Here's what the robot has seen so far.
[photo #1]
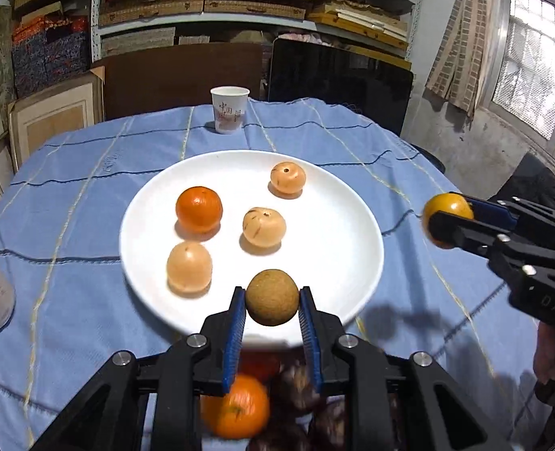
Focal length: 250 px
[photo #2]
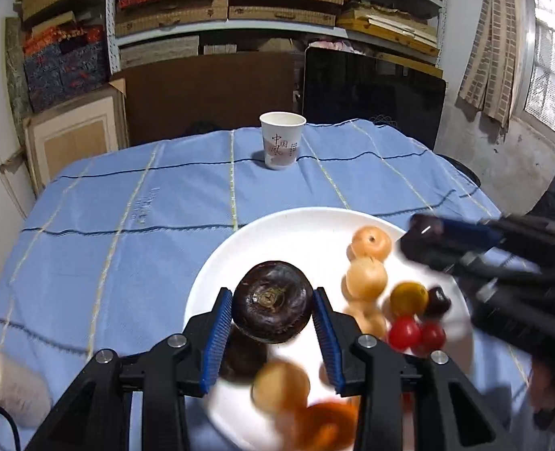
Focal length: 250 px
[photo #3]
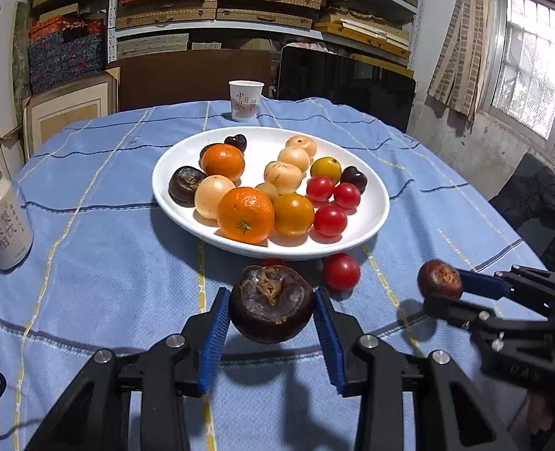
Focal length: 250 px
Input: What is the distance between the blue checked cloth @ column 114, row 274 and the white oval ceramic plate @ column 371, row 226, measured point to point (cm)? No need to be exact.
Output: 23
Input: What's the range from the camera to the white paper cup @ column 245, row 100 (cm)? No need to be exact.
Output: 45
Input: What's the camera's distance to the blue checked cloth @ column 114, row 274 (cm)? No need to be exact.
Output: 17
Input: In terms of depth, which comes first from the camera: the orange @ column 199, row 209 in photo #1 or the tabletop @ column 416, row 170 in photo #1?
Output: orange
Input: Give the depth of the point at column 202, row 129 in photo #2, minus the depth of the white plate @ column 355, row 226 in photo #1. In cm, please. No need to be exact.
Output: 84
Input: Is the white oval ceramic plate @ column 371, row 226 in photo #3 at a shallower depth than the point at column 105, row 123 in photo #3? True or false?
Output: True.
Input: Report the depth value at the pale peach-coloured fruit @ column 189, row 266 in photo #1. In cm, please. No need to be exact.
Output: 18
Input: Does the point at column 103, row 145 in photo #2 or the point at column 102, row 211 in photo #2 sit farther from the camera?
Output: point at column 103, row 145 in photo #2
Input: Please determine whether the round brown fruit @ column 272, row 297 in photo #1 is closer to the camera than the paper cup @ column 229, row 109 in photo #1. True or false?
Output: True.
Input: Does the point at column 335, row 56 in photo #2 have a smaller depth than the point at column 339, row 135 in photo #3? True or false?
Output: False.
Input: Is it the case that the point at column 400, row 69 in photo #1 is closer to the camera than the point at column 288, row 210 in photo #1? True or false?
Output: False.
